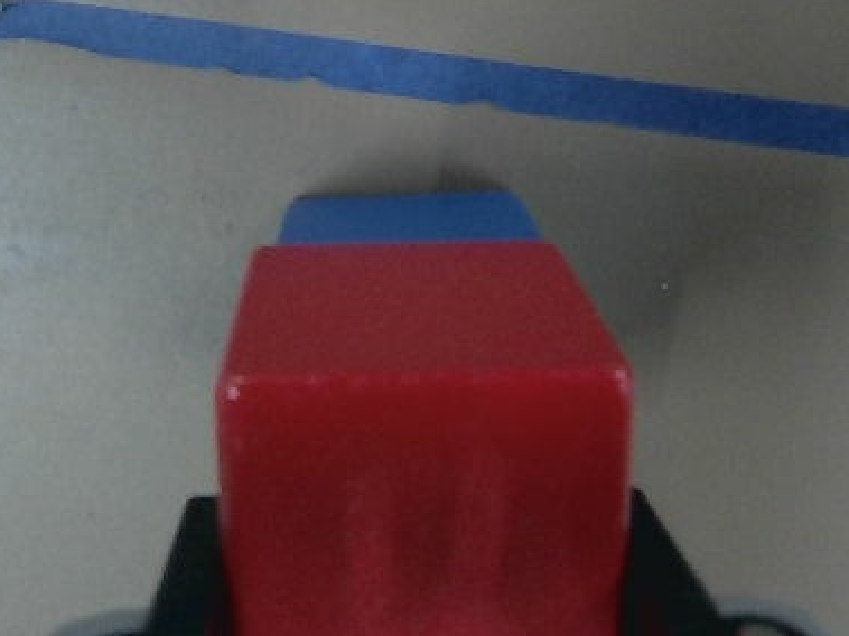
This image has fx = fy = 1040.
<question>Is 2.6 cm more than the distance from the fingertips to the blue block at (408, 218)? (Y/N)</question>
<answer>N.</answer>
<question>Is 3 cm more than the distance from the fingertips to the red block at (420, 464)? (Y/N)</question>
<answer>N.</answer>
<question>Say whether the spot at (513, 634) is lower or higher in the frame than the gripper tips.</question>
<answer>Lower.</answer>
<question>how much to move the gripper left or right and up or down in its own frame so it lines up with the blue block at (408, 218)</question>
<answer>Right by 0.2 cm; up by 4.5 cm.</answer>
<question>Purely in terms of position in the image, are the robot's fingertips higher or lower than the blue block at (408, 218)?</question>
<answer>Lower.</answer>
